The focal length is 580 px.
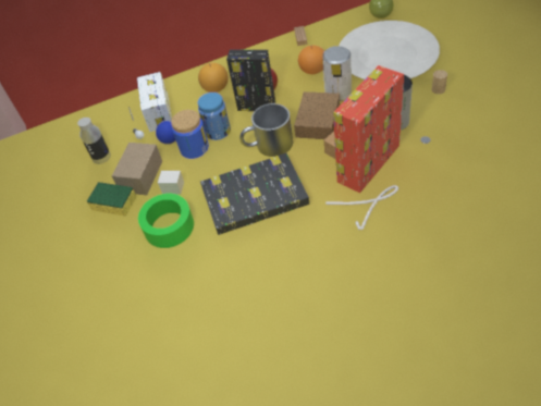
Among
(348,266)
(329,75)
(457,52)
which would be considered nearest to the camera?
(348,266)

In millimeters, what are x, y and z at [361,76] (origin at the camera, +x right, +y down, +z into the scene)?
(228, -316, 1456)

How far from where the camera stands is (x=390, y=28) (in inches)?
61.89

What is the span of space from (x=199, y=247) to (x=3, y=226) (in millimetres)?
475

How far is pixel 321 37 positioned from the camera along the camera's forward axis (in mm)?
1604

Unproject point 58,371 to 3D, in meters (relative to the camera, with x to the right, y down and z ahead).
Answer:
(-0.392, 0.311, 1.068)

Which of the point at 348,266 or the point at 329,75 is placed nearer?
the point at 348,266

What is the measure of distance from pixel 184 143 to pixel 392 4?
71.7 cm

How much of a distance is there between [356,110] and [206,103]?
1.264 ft

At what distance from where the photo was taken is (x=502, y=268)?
1096 mm

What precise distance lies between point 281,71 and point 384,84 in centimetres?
45.2

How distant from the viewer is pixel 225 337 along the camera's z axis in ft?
3.52

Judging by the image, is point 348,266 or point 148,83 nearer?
point 348,266

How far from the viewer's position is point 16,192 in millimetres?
1372

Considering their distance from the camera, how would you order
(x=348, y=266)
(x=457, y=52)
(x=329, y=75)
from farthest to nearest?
(x=457, y=52) > (x=329, y=75) > (x=348, y=266)

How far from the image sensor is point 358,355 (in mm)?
1023

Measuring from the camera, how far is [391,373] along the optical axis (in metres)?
1.00

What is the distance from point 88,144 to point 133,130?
13.3 centimetres

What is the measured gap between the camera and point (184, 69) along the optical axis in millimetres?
2579

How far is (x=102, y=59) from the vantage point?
270.7 centimetres

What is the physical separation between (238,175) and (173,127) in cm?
18.7

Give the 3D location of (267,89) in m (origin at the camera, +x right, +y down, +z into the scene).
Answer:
(-0.008, -0.271, 1.384)
